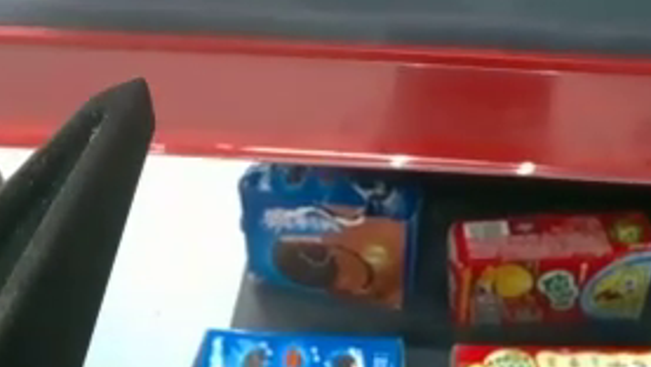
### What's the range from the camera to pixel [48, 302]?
9.4 centimeters

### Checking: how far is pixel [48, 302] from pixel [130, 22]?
17.3 centimeters

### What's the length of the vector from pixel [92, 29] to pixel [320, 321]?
41.2 centimeters

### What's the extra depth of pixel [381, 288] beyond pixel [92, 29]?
36.4 centimeters

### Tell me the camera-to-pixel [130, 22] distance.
25.1 centimeters

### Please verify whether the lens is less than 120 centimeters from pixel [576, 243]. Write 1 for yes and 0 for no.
1

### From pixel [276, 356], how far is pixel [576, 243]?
23.1 centimeters

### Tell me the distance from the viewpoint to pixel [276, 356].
52.4 centimeters

